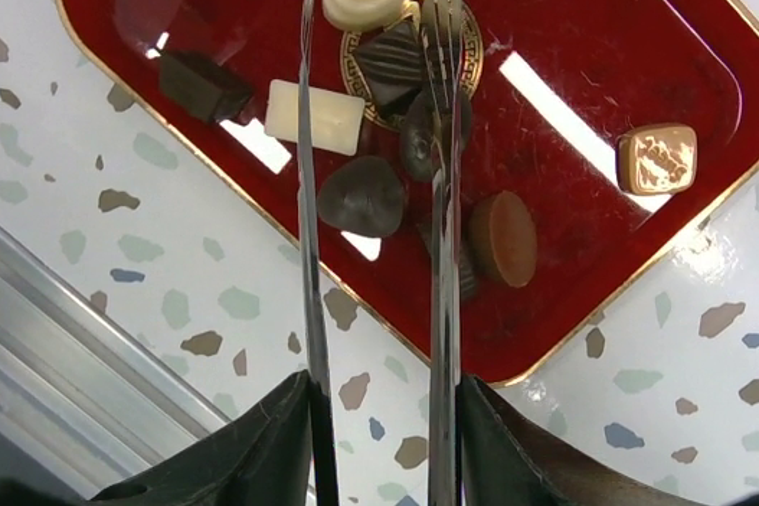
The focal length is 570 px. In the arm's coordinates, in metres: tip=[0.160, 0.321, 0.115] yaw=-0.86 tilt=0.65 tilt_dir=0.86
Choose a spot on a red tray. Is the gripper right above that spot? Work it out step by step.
Red tray: pixel (632, 43)
Going straight down, the gripper lands at: (411, 308)
Error right in the picture ≈ 0.082 m
Error up in the picture ≈ 0.104 m
Picture right, in the arm's axes = (cos(yaw), sin(yaw)) = (cos(-0.86), sin(-0.86)) = (0.652, -0.758)
Picture up, in the arm's axes = (-sin(yaw), cos(yaw)) = (0.758, 0.652)
Move = error right * picture right + error up * picture up = 0.082 * (0.652, -0.758) + 0.104 * (0.758, 0.652) = (0.132, 0.006) m
Goal = tip + move = (0.160, 0.321) + (0.132, 0.006) = (0.292, 0.327) m
Distance to move = sqrt(0.132^2 + 0.006^2) = 0.132 m
Lined up (within 0.02 m)? 0.132 >= 0.02, so no
